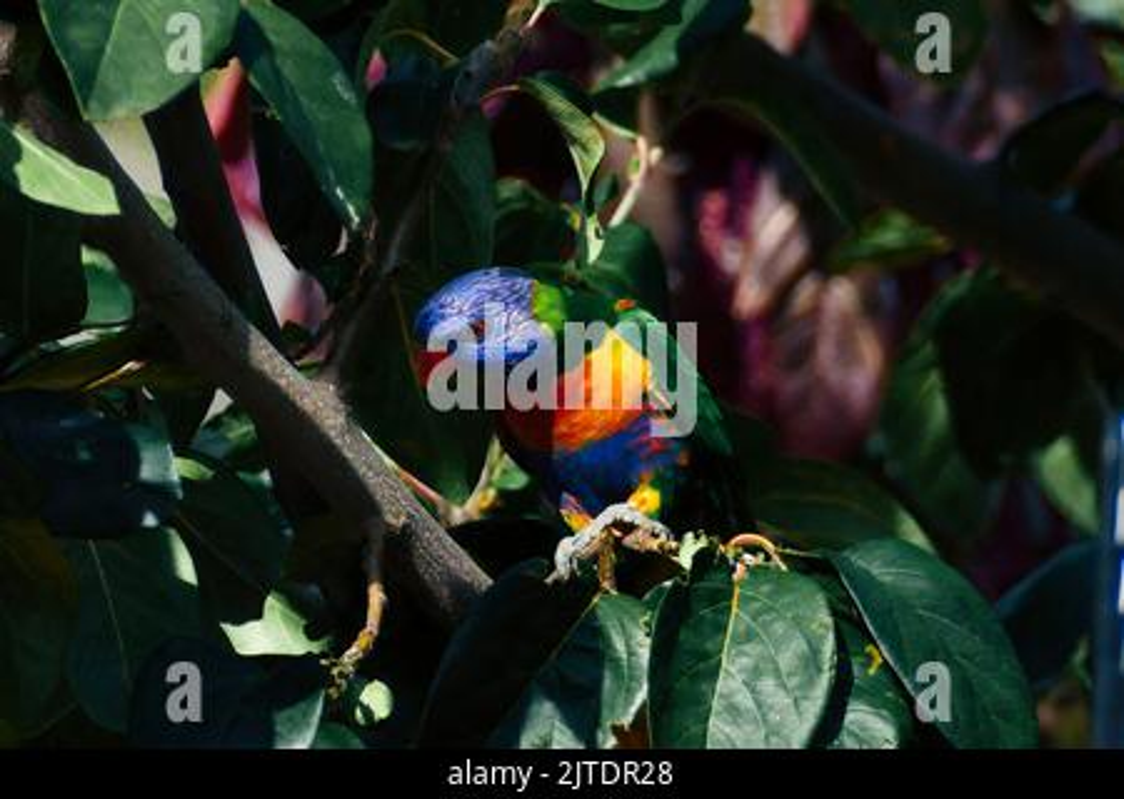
The rainbow lorikeet further away than the surface at column 493, row 660?
[1] Yes
[2] No
[1]

Need depth of the surface at column 48, row 662 from the camera.
[1] 495 millimeters
[2] 1056 millimeters
[3] 232 millimeters
[2]

How far apart are the surface at column 383, row 358 and the rainbow lorikeet at column 590, row 418 in real space, point to point?
[1] 177 millimeters
[2] 299 millimeters
[3] 507 millimeters
[1]

What's the z-distance of the surface at column 917, row 171 from the camera?
[1] 1465 millimeters
[2] 2842 millimeters
[3] 5513 millimeters
[1]

Could you estimate how far the surface at column 383, row 358 is from the camera?
[1] 5563 millimeters
[2] 1177 millimeters
[3] 2559 millimeters
[4] 541 millimeters
[2]

Measure the straight-line distance from the surface at column 917, row 171 to the surface at column 493, row 660.
[1] 333 millimeters
[2] 207 millimeters
[3] 536 millimeters
[3]

